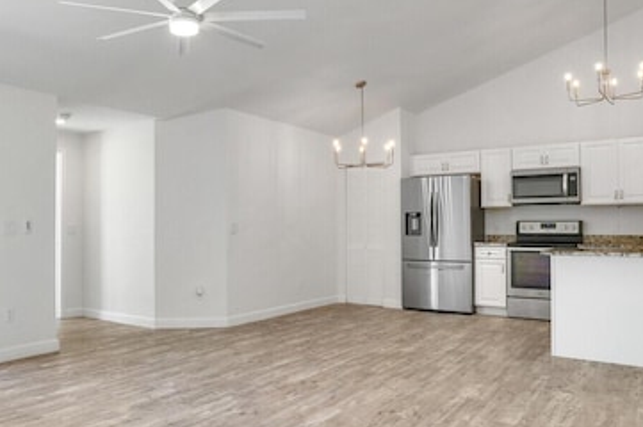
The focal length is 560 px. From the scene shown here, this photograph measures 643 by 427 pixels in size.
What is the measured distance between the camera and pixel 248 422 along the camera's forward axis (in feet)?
10.8

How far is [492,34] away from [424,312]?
3.67 m

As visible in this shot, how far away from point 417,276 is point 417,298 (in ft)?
0.99

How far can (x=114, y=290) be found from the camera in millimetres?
6861

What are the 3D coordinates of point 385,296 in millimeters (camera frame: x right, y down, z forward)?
(902, 1240, 8527)

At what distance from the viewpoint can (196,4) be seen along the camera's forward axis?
3082mm

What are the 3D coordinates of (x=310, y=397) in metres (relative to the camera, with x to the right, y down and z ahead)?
(-0.09, 1.27, 3.85)

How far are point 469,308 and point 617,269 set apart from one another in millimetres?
2817

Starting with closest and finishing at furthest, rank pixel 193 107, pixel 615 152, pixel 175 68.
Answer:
pixel 175 68 < pixel 193 107 < pixel 615 152

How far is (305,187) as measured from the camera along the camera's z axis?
8142mm

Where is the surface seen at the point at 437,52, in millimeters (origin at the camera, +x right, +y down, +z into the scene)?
(1287, -1862, 6845)

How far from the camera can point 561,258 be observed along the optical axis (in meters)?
5.44

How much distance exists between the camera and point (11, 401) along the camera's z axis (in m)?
3.49

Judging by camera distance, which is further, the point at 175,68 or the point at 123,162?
the point at 123,162

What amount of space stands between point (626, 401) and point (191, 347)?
353 centimetres

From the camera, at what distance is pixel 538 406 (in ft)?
12.7

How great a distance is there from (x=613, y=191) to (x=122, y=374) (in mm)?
6201

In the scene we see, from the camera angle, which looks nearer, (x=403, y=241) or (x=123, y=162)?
(x=123, y=162)

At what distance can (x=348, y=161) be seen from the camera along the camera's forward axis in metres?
9.04

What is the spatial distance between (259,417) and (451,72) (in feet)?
18.5

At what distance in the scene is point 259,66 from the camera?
18.8ft

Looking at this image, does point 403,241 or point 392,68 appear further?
point 403,241

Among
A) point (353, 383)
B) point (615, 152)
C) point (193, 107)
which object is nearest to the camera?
point (353, 383)
